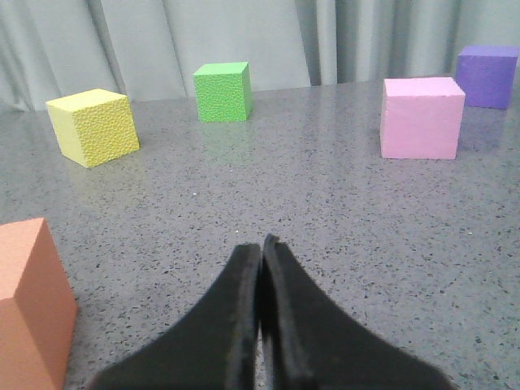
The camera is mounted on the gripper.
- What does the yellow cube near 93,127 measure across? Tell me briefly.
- 8 centimeters, roughly.
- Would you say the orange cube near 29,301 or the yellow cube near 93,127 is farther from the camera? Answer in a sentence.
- I'd go with the yellow cube.
